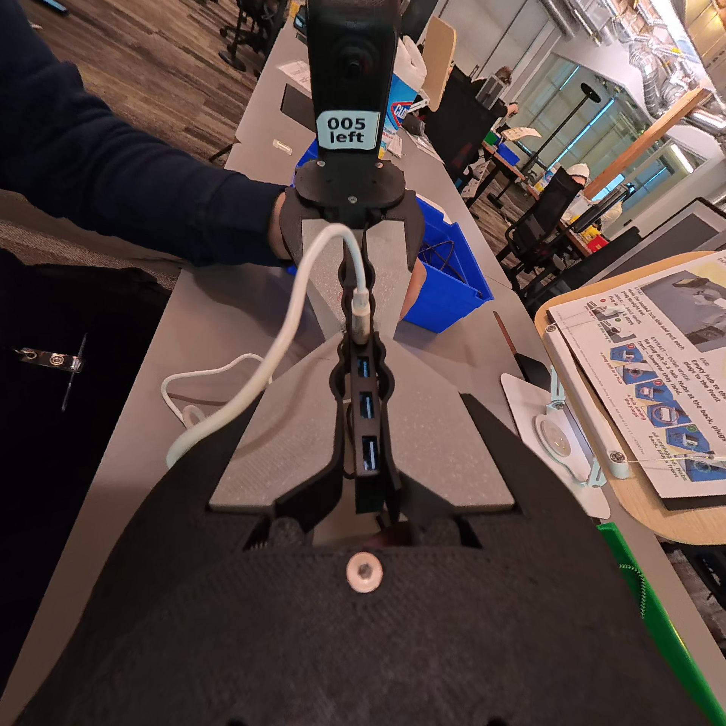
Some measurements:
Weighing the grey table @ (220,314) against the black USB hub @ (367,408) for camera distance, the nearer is the black USB hub.
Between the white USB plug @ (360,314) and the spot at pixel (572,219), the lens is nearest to the white USB plug @ (360,314).
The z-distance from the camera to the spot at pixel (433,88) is 49.5 inches.
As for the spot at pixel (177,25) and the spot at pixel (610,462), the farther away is the spot at pixel (177,25).
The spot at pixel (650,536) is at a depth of 19.6 inches.
